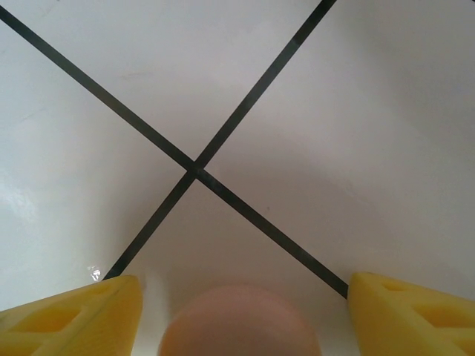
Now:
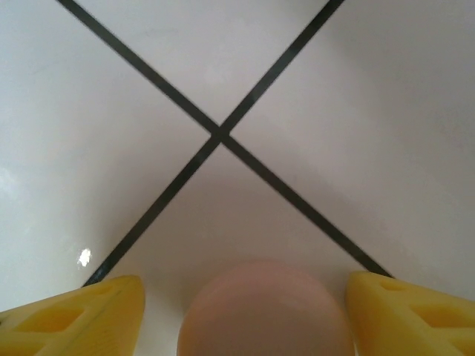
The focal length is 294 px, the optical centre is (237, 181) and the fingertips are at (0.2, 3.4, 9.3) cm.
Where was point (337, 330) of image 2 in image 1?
[303, 351]
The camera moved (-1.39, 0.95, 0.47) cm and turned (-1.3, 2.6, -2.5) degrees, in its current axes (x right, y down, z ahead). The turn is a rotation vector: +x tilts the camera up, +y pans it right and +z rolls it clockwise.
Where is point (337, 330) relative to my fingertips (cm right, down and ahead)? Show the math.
Match in image 1: (303, 351)
Lens distortion: small
Without the rotation = (303, 351) rotated by (1.3, -2.6, 2.5) degrees = (281, 343)
Parallax in x = 281 - 337 = -56 px
Pixels from centre = 281 - 237 = 44 px
Depth = (focal length * move right - pixels from centre * move ahead) / parallax = (294 * (-1.39) - 44 * 0.47) / (-56) = (-408.66 - 20.68) / (-56) = -429.34 / (-56) = 7.7 cm
Right of the camera = (x - centre x) * depth / focal length = (337 - 237) * 7.7 / 294 = 2.6 cm
Down from the camera = (y - centre y) * depth / focal length = (330 - 181) * 7.7 / 294 = 3.9 cm
Offset = (right, down, depth) - fingertips = (2.6, 3.9, 7.7) - (0.2, 3.4, 9.3) = (2.4, 0.5, -1.6) cm
Between the fingers? maybe
